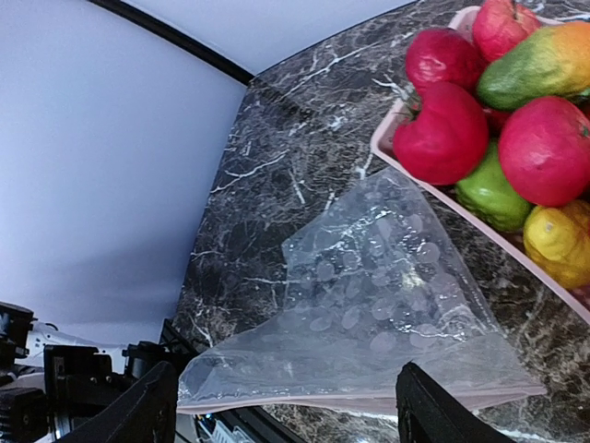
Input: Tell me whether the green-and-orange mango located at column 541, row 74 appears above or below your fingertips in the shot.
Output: above
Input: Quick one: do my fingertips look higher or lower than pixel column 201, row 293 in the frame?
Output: lower
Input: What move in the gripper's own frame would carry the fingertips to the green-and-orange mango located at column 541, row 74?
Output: 177 mm to the right, 114 mm up and 121 mm forward
